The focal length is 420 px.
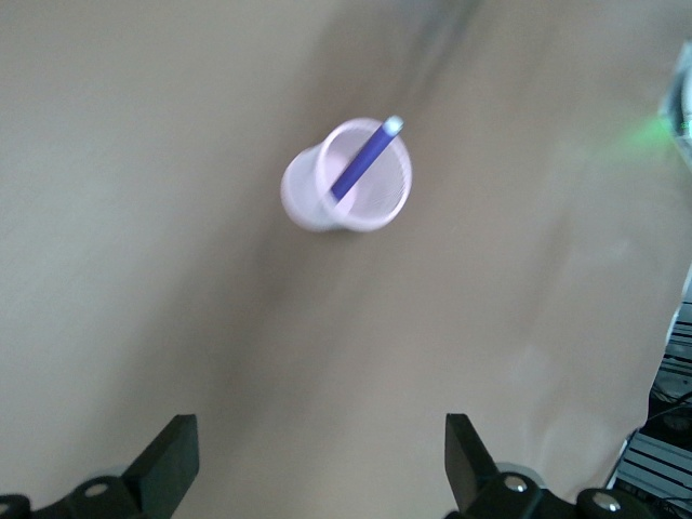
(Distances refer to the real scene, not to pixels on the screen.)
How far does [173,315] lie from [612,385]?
2.288 feet

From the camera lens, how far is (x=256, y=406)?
1.350 feet

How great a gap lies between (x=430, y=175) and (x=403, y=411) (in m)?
0.282

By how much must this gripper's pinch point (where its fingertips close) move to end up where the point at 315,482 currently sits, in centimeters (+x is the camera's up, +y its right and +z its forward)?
(-17.0, -2.6, 27.8)

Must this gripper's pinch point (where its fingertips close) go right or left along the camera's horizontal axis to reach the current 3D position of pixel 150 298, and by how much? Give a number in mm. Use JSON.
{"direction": "left", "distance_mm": 164}

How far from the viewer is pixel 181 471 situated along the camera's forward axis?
0.136m

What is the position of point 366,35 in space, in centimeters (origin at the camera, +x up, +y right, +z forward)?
(25.0, 1.8, 45.5)

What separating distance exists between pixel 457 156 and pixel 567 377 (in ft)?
1.253

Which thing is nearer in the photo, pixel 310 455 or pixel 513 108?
pixel 310 455

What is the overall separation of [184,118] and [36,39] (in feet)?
0.377

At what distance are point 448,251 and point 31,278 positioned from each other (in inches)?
16.54

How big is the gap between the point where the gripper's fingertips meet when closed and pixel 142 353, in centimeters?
26.3

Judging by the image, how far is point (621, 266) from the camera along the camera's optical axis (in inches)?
27.57

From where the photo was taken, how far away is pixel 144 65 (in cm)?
35.7

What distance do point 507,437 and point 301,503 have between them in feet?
0.975

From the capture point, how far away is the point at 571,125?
62.4cm

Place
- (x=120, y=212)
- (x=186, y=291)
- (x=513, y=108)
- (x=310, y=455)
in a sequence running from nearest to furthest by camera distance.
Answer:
(x=120, y=212) → (x=186, y=291) → (x=310, y=455) → (x=513, y=108)

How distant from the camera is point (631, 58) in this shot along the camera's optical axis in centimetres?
69.1

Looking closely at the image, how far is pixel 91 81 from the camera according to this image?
1.112 feet

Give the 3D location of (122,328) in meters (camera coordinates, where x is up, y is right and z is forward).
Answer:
(-0.055, -0.194, 0.356)

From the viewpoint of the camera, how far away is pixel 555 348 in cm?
61.8

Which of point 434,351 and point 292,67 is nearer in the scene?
point 292,67

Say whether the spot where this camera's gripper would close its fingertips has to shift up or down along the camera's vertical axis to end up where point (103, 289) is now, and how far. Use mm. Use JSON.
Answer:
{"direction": "up", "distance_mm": 41}

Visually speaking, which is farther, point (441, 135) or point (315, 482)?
point (441, 135)

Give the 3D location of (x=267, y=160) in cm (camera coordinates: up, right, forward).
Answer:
(10.1, -8.0, 40.9)

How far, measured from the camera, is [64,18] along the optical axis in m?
0.330

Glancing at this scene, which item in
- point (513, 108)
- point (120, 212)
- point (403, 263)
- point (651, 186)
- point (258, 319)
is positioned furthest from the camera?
point (651, 186)
